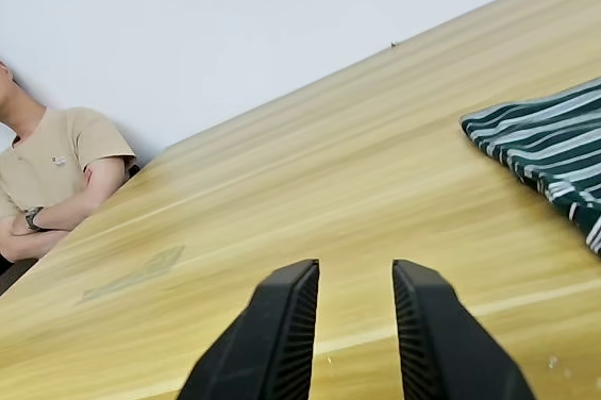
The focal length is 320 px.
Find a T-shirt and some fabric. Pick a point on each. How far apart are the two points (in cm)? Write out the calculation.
T-shirt: at (43, 167), depth: about 82.4 cm
Fabric: at (596, 146), depth: about 22.5 cm
Offset across the image: about 96.0 cm
Depth offset = 82.4 - 22.5 = 59.9 cm
Straight-line distance = sqrt(offset across the image^2 + depth offset^2) = sqrt(96.0^2 + 59.9^2) = 113.2 cm
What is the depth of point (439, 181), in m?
0.273
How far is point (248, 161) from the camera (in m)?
0.509
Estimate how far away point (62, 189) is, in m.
0.841
